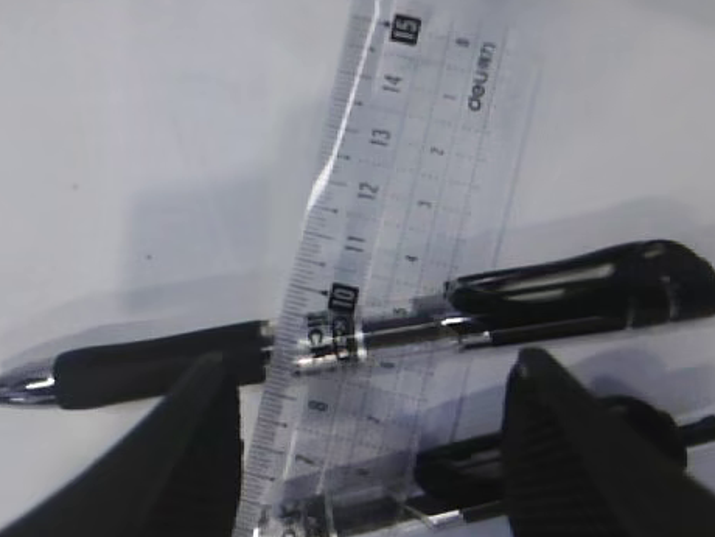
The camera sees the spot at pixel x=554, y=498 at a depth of 3.8 in.
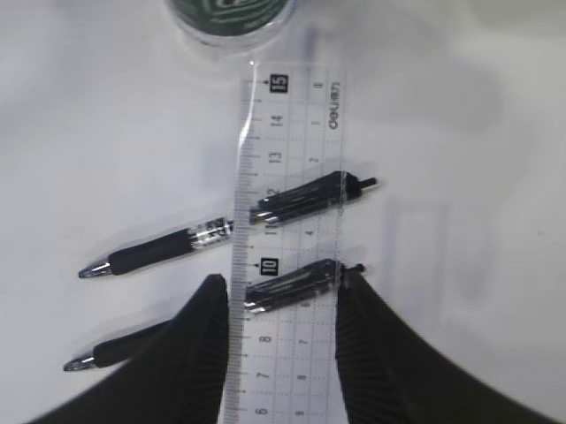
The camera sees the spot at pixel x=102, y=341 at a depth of 8.3 in.
